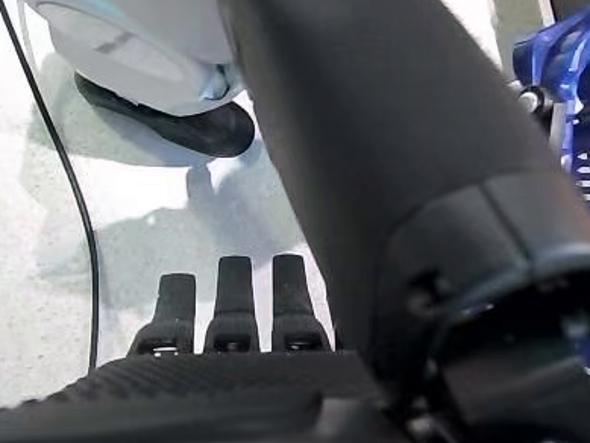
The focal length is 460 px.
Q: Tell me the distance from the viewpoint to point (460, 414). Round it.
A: ~0.05 m
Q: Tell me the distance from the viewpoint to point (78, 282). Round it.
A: ~0.51 m
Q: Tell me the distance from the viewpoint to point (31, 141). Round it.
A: ~0.50 m
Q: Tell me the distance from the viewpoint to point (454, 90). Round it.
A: ~0.06 m
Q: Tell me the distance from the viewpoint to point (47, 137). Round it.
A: ~0.50 m
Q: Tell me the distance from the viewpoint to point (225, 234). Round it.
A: ~0.55 m
